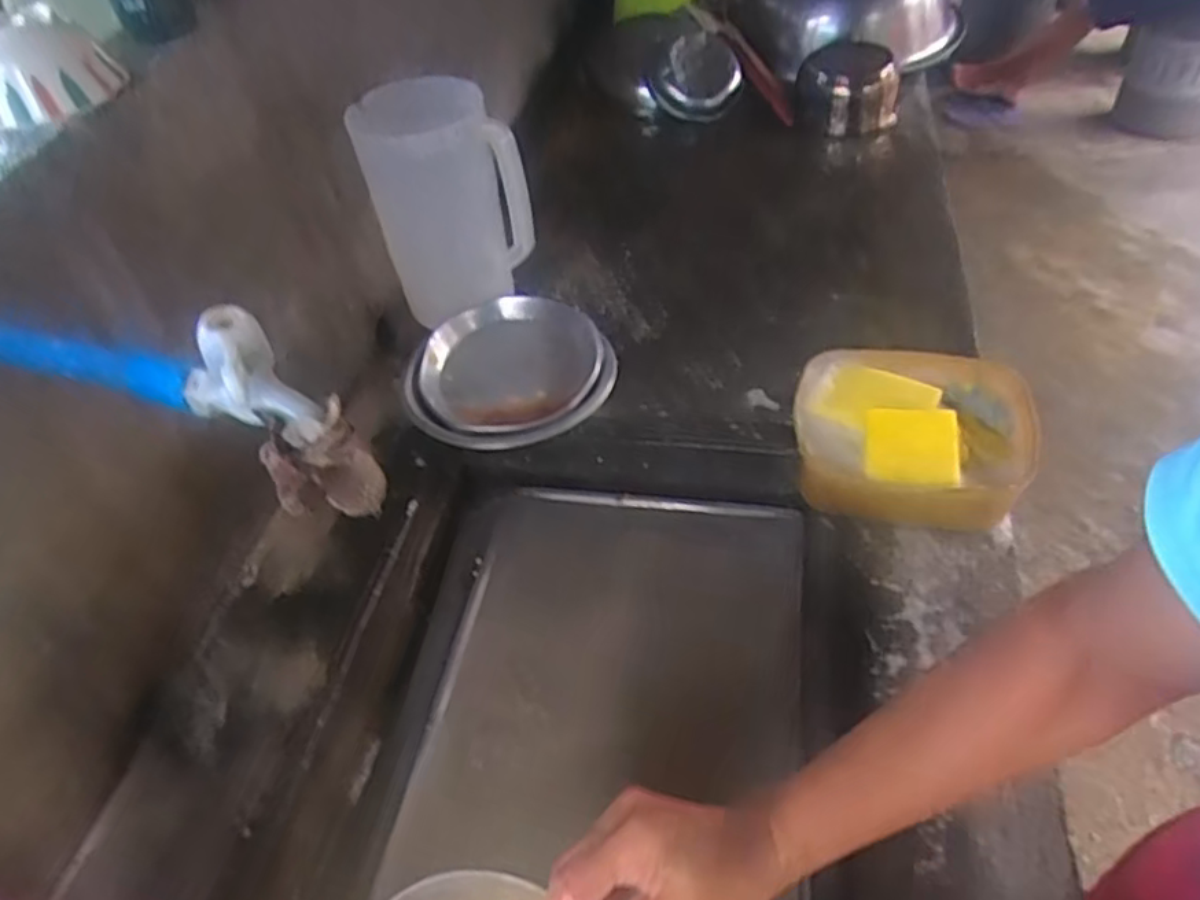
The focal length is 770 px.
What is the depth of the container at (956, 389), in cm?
71.9
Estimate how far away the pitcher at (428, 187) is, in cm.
90.2
